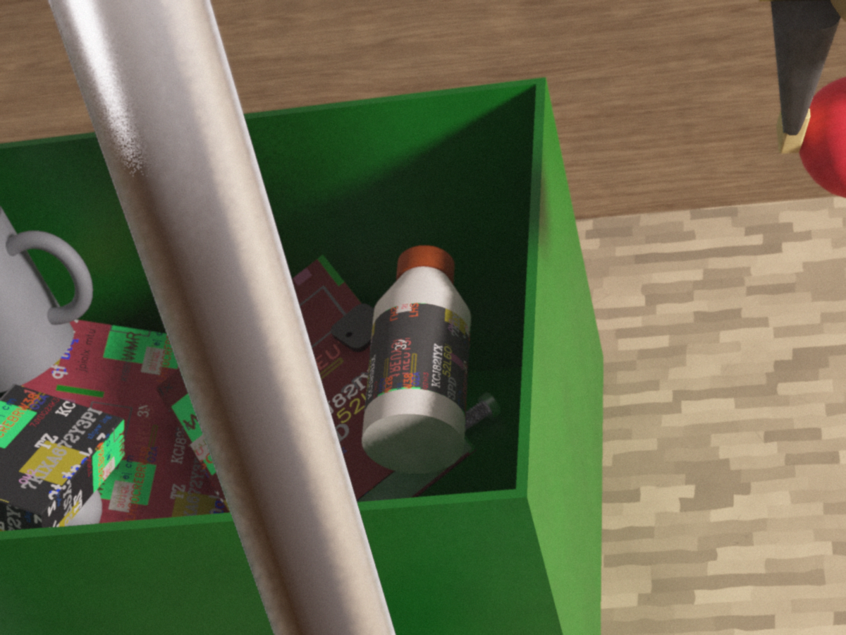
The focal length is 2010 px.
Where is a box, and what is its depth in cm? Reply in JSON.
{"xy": [52, 457], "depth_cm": 105.0}
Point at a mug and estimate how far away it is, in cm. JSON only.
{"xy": [34, 305], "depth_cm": 114.7}
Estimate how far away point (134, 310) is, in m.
1.24
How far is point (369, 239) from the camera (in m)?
1.19
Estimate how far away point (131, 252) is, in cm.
120.6
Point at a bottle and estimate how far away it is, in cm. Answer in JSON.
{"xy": [418, 367], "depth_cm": 98.8}
